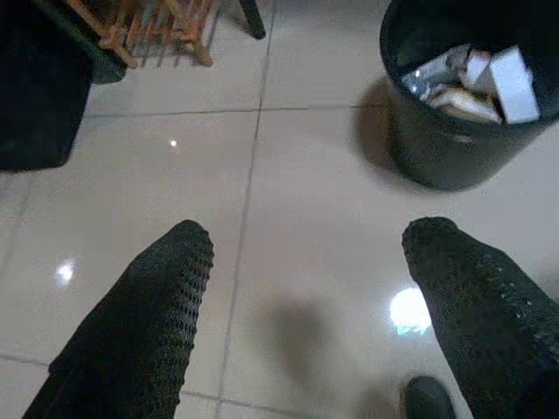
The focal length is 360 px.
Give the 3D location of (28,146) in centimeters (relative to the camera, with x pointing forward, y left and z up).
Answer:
(76.5, 54.5, 13.3)

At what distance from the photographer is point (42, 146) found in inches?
30.67

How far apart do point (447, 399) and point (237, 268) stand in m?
0.395

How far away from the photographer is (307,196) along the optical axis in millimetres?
668

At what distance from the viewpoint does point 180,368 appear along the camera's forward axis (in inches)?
3.02

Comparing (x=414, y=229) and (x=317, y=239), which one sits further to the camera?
(x=317, y=239)

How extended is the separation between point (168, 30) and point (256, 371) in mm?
703

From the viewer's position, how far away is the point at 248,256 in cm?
66.2

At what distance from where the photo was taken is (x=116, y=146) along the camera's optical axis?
813 mm

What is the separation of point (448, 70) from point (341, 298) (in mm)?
389

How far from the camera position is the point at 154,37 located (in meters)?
0.859

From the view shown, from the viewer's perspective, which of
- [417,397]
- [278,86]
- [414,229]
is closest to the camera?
[414,229]

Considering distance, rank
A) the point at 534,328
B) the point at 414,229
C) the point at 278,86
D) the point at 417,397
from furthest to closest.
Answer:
the point at 278,86 > the point at 417,397 > the point at 414,229 > the point at 534,328

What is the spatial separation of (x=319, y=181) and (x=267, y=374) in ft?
1.148

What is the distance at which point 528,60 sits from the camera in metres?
0.511

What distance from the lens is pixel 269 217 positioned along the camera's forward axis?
0.675m

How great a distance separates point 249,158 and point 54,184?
0.476 m

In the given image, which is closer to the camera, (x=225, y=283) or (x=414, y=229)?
(x=414, y=229)

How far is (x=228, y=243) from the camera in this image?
67.9cm

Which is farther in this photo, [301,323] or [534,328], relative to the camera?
[301,323]

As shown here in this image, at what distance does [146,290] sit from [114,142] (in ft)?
2.773

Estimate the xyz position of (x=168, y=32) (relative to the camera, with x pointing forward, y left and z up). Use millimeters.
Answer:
(759, 242, 374)

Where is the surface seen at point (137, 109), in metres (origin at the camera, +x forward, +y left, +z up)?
(0.824, 0.334, 0.228)
